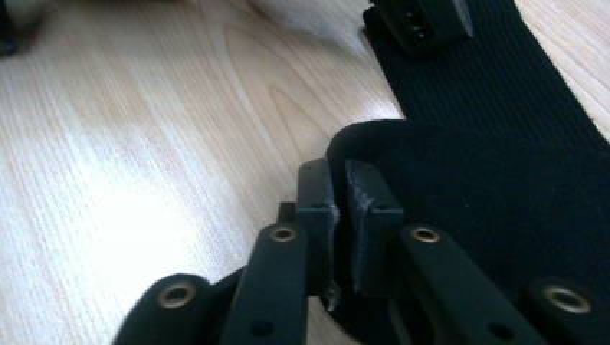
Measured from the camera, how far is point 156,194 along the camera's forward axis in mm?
113

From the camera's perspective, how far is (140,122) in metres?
0.12

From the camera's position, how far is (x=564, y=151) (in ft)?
0.40

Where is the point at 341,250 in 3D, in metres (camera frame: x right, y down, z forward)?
(0.011, 0.022, 0.088)

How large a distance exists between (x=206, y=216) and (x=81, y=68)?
3.41 inches

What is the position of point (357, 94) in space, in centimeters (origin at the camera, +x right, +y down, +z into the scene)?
(2.2, -3.3, 13.2)

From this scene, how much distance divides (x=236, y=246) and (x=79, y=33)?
12.0cm

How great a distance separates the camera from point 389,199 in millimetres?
78

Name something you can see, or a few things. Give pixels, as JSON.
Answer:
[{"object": "sock", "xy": [488, 187]}]

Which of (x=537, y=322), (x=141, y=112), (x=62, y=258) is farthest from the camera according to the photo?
(x=141, y=112)

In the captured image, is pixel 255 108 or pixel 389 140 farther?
pixel 255 108

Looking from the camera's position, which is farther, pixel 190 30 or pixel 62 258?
pixel 190 30

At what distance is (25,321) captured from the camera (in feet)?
0.32

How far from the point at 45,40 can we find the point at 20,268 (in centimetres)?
9.7

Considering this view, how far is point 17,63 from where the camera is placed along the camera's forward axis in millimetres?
130

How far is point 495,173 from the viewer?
11.8 centimetres

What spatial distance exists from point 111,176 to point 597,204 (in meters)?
0.18

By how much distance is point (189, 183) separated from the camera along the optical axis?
11.5cm
